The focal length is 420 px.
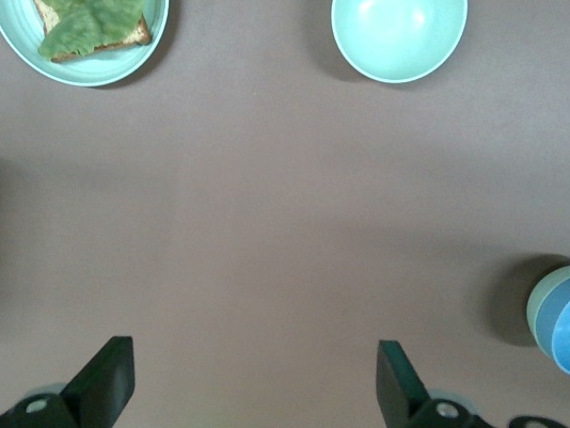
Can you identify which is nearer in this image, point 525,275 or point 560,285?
point 560,285

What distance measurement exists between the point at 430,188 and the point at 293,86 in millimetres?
210

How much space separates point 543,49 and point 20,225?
26.70 inches

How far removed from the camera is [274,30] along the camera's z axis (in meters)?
0.46

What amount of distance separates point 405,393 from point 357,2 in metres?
0.43

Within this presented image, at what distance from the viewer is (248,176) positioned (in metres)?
0.51

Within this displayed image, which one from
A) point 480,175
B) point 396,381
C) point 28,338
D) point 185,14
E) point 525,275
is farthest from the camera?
point 28,338

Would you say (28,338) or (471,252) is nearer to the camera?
(471,252)

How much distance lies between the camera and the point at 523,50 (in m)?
0.47

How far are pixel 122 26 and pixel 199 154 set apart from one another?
162 mm

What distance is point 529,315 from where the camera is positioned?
519 millimetres

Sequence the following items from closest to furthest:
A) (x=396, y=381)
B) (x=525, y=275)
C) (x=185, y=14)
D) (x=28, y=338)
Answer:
(x=396, y=381) → (x=185, y=14) → (x=525, y=275) → (x=28, y=338)

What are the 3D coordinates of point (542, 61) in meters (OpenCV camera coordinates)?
(0.296, -0.175, 0.469)

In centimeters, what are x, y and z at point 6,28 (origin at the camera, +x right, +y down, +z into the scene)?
(-30.7, -20.5, 44.6)

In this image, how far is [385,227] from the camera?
530mm

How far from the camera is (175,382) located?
60.5 cm

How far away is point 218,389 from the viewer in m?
0.61

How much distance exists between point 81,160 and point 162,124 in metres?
0.12

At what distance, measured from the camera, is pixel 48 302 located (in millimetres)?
571

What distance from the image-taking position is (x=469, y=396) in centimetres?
60.2

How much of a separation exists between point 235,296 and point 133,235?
15.6cm

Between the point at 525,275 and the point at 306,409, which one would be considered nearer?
the point at 525,275

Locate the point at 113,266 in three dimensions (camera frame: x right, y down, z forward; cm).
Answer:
(-23.0, 7.0, 55.3)
